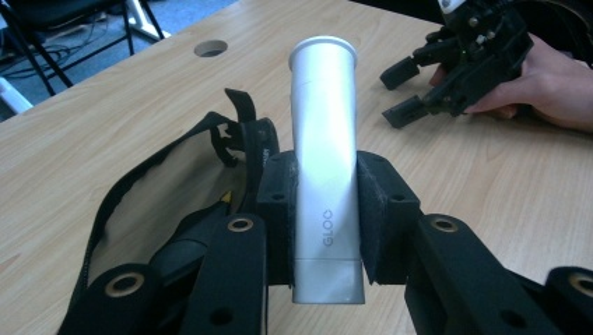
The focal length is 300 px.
Estimate how far the point at (x=93, y=201) lies from the point at (x=298, y=31) in the physical scene. (Unit: cm) Round it. Tell me briefly.
Answer: Roughly 36 cm.
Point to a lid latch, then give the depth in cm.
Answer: I don't see the lid latch anywhere in the frame.
Point to a strap.
Answer: (x=231, y=129)
